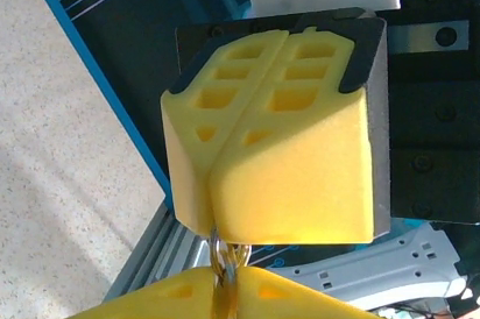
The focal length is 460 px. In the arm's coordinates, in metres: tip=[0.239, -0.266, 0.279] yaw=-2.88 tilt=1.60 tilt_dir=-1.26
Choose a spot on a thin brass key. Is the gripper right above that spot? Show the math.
Thin brass key: at (224, 302)
Where the gripper would land: (225, 290)
Error right in the image ≈ -0.003 m
Error up in the image ≈ -0.007 m
Image right, in the arm's axes = (cos(yaw), sin(yaw)) = (cos(-2.88), sin(-2.88)) = (-0.966, -0.259)
Image up, in the arm's axes = (-sin(yaw), cos(yaw)) = (0.259, -0.966)
Move = error right * image right + error up * image up = -0.003 * (-0.966, -0.259) + (-0.007) * (0.259, -0.966) = (0.001, 0.008) m
Target = tip + move = (0.239, -0.266) + (0.001, 0.008) = (0.240, -0.258) m
Length of the move = sqrt(0.001^2 + 0.008^2) = 0.008 m
Lined up (within 0.02 m)? 0.008 < 0.02, so yes
